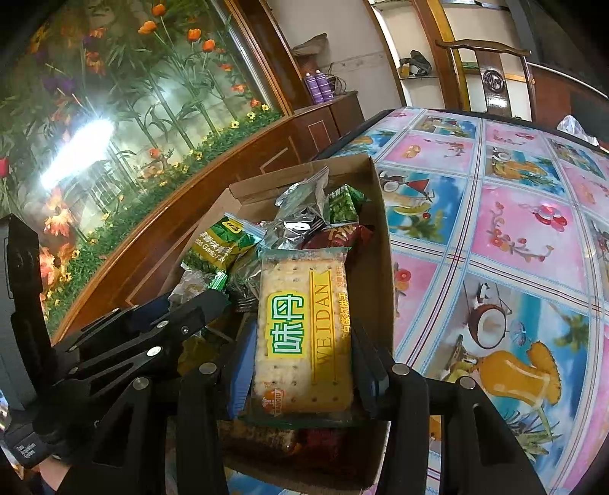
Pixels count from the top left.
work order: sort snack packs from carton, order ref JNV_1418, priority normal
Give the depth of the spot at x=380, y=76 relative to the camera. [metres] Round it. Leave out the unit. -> 1.12
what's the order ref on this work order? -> the order ref is JNV_1418.
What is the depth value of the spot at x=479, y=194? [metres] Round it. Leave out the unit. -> 0.19
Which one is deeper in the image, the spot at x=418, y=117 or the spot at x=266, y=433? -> spot at x=418, y=117
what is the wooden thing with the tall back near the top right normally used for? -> it's a chair, so it's normally used for sitting on.
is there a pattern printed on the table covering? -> yes, there is
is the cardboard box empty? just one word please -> no
